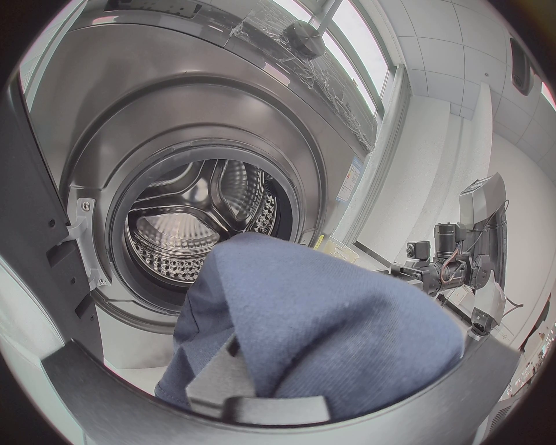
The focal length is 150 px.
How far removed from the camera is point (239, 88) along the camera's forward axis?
0.128 meters

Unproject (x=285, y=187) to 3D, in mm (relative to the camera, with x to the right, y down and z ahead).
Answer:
(12, -56, 233)

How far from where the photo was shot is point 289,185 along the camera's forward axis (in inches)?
9.31

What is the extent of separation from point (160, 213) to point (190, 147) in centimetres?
37.4

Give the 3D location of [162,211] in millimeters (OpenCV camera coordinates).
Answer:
(-353, -32, 388)

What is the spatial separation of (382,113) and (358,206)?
134.7cm

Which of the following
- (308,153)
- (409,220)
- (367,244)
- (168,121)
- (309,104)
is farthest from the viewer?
(367,244)

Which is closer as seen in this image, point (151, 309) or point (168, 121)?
point (168, 121)

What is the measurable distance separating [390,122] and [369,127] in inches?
76.14

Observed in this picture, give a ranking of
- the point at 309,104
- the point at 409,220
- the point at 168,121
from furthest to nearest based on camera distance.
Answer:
1. the point at 409,220
2. the point at 309,104
3. the point at 168,121

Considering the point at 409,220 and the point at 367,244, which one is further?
the point at 367,244

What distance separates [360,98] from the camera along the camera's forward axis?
0.228 metres

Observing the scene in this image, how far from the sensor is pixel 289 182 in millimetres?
234

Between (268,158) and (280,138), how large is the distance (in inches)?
1.35

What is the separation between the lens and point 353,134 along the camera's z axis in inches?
10.10

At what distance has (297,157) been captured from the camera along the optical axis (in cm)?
22.3

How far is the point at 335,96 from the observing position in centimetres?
18.2

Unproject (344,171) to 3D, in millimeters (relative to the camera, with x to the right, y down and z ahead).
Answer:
(144, -110, 300)

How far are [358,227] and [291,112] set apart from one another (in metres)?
2.224

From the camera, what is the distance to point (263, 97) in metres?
0.147

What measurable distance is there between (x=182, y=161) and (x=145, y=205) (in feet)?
1.183

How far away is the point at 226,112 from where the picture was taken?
0.457 ft

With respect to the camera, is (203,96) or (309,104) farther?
(309,104)
